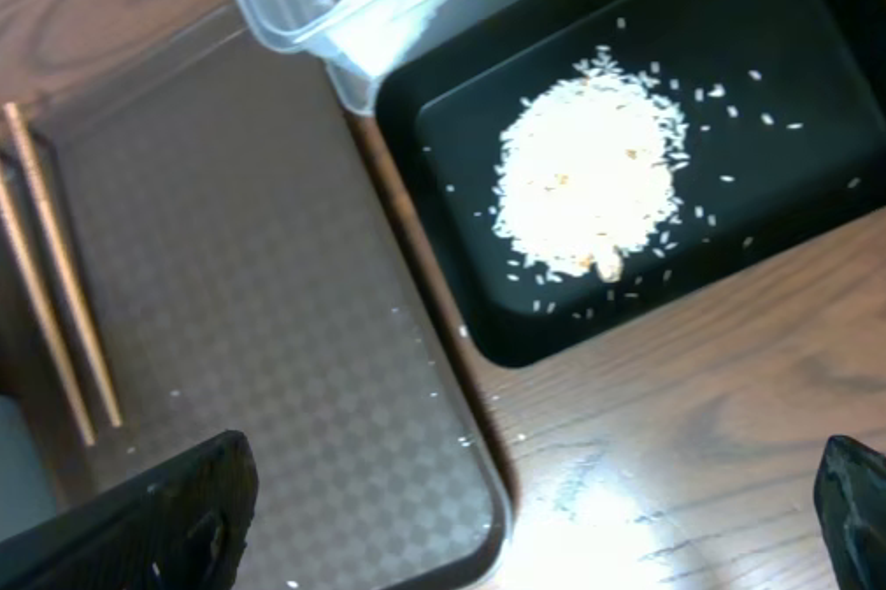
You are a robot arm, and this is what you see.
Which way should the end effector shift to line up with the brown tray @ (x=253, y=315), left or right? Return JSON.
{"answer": "left"}
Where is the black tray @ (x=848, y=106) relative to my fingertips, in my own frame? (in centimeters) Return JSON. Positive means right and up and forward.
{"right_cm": 17.8, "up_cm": 2.6, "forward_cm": 25.9}
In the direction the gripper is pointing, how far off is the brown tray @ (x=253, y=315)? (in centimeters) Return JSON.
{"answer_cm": 26.7}
